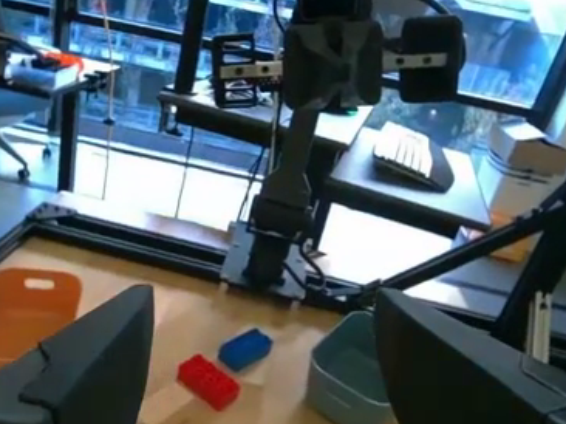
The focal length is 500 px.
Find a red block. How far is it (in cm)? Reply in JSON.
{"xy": [203, 378], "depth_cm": 54.9}
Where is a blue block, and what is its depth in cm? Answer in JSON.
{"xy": [243, 350], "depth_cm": 60.7}
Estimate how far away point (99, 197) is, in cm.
280.1
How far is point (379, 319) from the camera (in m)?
0.10
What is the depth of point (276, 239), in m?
0.72
